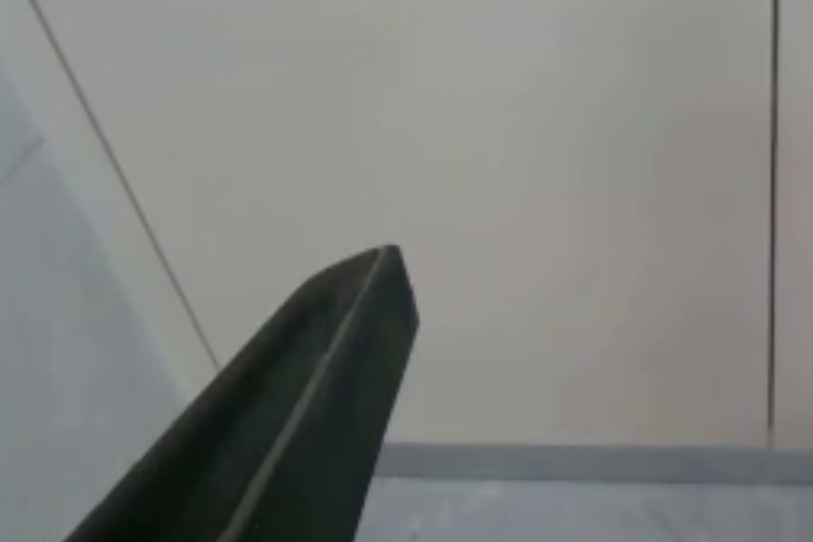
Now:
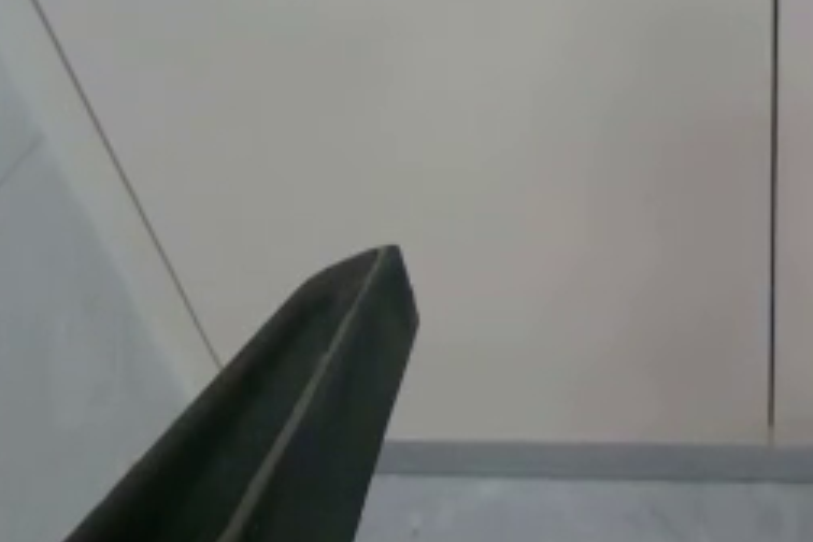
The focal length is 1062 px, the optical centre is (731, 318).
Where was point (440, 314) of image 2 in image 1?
[439, 317]
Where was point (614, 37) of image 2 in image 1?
[614, 38]
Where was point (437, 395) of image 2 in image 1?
[436, 397]
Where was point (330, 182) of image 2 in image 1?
[329, 184]
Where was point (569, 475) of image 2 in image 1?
[568, 477]
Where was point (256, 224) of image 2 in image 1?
[255, 226]
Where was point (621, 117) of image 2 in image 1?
[620, 119]
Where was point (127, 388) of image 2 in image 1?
[126, 390]
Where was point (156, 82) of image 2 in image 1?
[155, 83]
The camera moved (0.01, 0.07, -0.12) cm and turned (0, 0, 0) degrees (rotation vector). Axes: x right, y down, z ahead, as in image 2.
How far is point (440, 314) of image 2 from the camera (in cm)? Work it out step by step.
Match in image 1: (439, 317)
Lens distortion: small
Without the rotation = (439, 317) rotated by (0, 0, 0) degrees = (439, 317)
Shift in y = 317 - 314 = 3 px, too small to triangulate
Estimated depth: about 75.2 cm
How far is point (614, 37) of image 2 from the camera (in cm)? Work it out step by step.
Match in image 1: (614, 38)
Lens distortion: small
Without the rotation = (614, 38) rotated by (0, 0, 0) degrees = (614, 38)
Shift in y = 38 - 37 = 1 px, too small to triangulate
Estimated depth: about 59.5 cm
